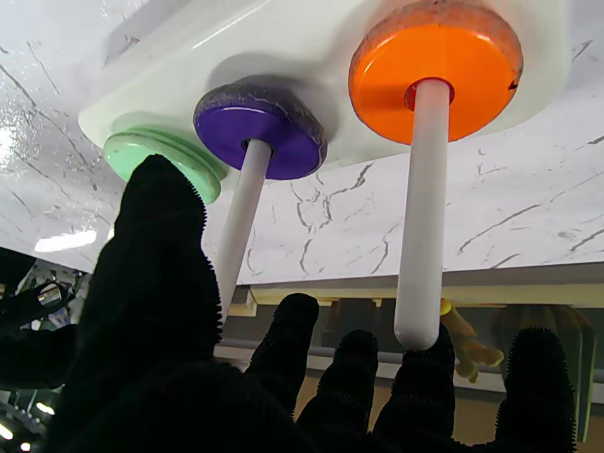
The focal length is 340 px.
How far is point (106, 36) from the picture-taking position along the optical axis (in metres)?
0.173

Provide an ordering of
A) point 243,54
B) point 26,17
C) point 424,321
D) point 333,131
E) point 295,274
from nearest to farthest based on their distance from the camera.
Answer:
point 424,321 < point 243,54 < point 333,131 < point 26,17 < point 295,274

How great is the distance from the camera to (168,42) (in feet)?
0.444

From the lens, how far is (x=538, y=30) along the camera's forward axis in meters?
0.091

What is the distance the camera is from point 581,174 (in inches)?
7.41

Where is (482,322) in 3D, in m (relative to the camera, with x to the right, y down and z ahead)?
(0.298, 0.158, 0.540)

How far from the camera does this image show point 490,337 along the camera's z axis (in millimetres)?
526

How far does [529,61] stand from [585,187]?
0.475 feet

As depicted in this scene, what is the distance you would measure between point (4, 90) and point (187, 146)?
14.7cm

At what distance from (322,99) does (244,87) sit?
30 mm

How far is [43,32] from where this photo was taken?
179 mm

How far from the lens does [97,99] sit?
0.164m

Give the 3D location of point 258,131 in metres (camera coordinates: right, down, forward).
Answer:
(-0.017, -0.037, 0.138)

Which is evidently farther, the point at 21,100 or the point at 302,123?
the point at 21,100

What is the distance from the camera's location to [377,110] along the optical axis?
4.45 inches

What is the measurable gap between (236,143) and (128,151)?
64 mm

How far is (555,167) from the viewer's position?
0.187 m

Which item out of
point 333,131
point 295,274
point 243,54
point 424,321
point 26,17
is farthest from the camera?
point 295,274

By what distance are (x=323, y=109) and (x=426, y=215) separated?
0.234ft

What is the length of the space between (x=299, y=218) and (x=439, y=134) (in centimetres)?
23.1

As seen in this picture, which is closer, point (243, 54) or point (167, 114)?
point (243, 54)

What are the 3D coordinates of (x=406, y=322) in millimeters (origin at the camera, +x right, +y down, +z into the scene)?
(25, 23, 80)

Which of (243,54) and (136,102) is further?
(136,102)
